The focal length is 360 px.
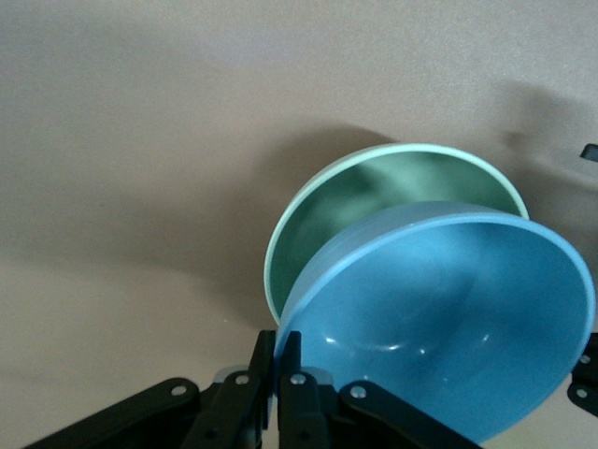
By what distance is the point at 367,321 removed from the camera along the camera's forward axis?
195 millimetres

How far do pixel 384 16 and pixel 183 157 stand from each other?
129mm

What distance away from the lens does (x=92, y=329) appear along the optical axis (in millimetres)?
253

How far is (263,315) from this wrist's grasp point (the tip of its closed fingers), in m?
0.091

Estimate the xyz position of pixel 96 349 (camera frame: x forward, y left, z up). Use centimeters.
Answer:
(26.1, 14.9, -8.8)

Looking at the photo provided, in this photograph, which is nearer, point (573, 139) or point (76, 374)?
point (573, 139)

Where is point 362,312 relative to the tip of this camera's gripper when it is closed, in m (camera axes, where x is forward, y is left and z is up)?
(0.030, -0.042, 0.017)

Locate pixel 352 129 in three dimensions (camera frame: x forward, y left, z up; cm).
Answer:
(20.1, -2.8, 5.5)

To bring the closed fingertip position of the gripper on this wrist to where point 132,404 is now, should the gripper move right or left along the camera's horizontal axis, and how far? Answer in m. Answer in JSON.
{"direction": "left", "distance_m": 0.038}

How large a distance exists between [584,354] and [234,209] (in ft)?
0.666

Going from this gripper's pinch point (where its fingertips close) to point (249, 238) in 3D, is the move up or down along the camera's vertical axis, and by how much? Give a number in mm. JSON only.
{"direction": "up", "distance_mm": 56}

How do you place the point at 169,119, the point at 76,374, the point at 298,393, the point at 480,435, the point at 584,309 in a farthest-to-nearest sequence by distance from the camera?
1. the point at 76,374
2. the point at 169,119
3. the point at 480,435
4. the point at 584,309
5. the point at 298,393

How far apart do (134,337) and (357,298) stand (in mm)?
168

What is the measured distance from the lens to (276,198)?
0.217 metres

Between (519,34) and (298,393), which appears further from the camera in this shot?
(519,34)

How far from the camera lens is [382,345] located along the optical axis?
0.197 m

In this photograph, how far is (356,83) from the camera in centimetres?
19.1

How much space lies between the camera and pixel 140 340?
10.19 inches

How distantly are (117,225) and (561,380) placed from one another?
0.242 meters

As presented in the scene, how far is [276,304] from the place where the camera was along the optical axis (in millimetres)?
181

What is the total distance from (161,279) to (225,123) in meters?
0.112

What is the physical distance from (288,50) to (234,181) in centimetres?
7.6

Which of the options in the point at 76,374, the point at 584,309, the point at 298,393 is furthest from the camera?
the point at 76,374

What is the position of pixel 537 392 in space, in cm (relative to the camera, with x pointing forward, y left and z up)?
(16.0, -10.5, -7.3)

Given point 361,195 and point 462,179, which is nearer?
point 462,179

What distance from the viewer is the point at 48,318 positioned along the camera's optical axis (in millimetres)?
247

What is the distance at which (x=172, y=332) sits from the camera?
10.13 inches
